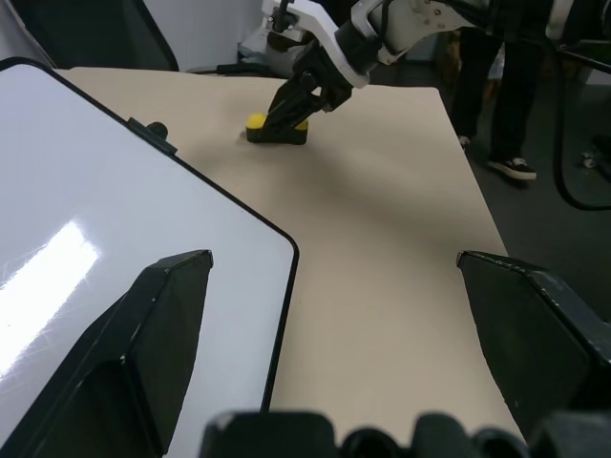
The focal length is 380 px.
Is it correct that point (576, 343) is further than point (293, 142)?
No

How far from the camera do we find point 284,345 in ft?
0.754

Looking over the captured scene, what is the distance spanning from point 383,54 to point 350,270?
20.2 centimetres

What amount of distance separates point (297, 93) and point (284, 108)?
0.021 metres

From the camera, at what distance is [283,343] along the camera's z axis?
0.757 feet

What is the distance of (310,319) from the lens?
247 mm

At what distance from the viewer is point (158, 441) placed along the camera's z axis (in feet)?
0.220

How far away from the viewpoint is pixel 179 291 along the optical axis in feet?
0.258

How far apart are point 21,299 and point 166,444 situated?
116 mm

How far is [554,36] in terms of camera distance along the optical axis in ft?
0.844

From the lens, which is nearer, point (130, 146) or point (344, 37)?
point (130, 146)

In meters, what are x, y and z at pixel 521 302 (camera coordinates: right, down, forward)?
(0.043, 0.015, 0.075)

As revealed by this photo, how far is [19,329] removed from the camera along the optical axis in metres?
0.140

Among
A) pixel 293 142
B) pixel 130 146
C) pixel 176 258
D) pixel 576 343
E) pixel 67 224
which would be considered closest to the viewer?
pixel 576 343

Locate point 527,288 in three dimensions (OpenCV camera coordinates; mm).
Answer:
(44, 11, 74)

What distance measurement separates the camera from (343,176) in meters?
0.383

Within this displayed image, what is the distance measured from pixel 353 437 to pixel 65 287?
15.1 cm

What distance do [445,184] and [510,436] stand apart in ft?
1.170

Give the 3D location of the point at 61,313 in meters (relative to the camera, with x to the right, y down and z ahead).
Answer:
(-0.100, 0.034, 0.152)

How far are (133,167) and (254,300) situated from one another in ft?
0.344

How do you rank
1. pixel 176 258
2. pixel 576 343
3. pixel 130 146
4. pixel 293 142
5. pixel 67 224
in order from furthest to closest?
1. pixel 293 142
2. pixel 130 146
3. pixel 67 224
4. pixel 176 258
5. pixel 576 343

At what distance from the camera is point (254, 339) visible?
20.5cm
